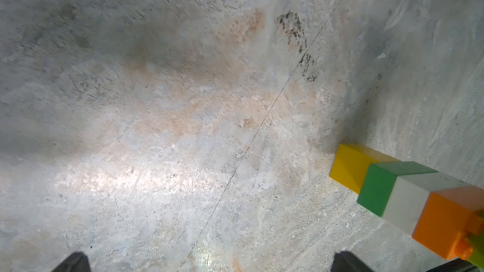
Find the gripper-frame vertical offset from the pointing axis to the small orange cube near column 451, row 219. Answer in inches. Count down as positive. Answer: 1.0
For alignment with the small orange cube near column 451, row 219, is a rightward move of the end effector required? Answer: Yes.
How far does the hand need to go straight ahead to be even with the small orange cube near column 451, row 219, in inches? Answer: 1.7
